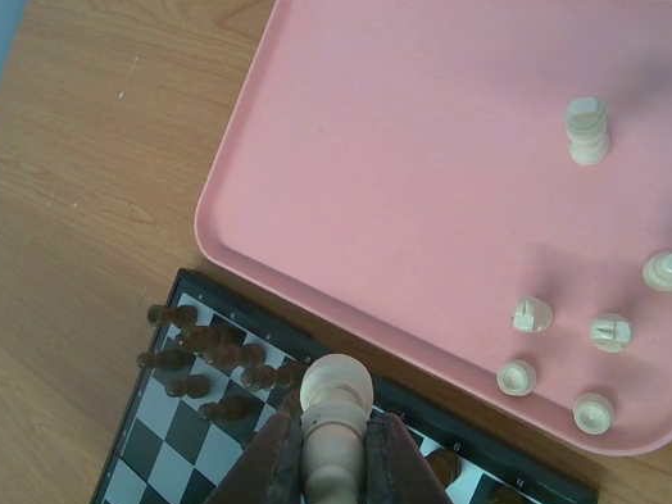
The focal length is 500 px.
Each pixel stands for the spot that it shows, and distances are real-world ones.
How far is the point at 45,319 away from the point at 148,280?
13.3cm

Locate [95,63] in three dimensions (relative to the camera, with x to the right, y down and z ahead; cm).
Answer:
(-22.5, -17.6, 46.8)

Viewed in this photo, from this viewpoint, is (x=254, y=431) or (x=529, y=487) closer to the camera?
(x=529, y=487)

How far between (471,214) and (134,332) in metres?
0.269

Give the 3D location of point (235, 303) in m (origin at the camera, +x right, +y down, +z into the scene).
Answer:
(-0.065, 0.033, 0.325)

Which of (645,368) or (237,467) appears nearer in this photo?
(237,467)

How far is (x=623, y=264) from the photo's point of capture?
235 mm

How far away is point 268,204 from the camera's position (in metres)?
0.341

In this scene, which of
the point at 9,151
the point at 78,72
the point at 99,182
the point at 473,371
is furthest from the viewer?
the point at 9,151

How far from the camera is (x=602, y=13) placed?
0.257 metres

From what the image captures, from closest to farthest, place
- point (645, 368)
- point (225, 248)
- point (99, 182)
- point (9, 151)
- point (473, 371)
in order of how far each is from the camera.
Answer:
1. point (645, 368)
2. point (473, 371)
3. point (225, 248)
4. point (99, 182)
5. point (9, 151)

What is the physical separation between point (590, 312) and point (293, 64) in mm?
247

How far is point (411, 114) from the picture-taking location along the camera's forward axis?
30.1 centimetres

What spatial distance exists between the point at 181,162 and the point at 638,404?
0.336 m

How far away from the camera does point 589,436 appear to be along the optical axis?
8.80 inches

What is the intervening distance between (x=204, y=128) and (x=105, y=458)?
0.870 feet

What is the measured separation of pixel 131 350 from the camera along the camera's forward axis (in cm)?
38.5

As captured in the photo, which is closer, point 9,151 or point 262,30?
point 262,30

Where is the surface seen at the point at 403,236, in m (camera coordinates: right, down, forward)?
(0.039, -0.009, 0.290)

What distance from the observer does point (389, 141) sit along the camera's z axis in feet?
1.001

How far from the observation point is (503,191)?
10.51 inches

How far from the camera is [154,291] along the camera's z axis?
0.383 meters

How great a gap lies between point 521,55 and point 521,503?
0.744 ft
